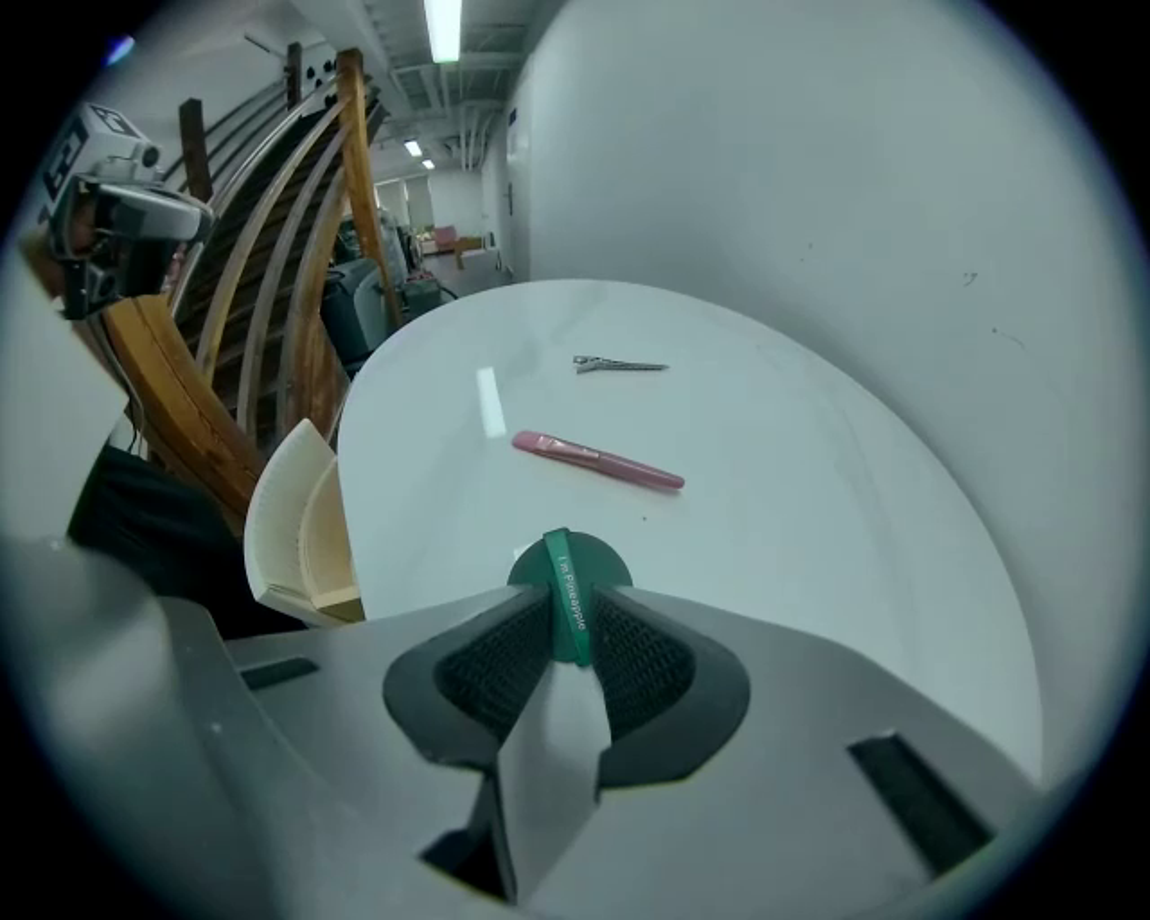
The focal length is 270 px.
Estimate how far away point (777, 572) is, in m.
0.121
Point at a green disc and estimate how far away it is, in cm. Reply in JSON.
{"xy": [568, 572], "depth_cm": 11.6}
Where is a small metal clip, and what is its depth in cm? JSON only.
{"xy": [619, 365], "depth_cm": 24.2}
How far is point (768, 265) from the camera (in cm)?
37.1
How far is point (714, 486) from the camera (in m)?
0.160
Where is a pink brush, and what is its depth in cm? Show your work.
Position in the image: (599, 460)
Edge pixels: (513, 436), (682, 486)
Span in the image = √((682 − 513)² + (486 − 436)²) = 176 px
Physical span ≈ 11.2 cm
Depth = focal length × physical span ÷ span in the image = 270 × 11.2 ÷ 176 = 17.2 cm
